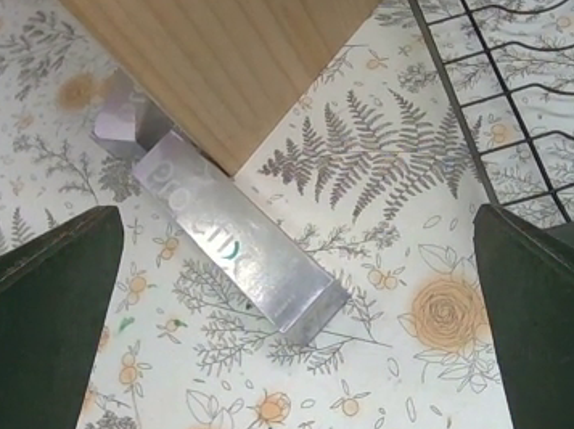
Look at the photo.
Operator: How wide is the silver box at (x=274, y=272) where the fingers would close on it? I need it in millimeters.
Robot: 41 mm
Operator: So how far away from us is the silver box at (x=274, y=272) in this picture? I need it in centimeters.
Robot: 37.3 cm
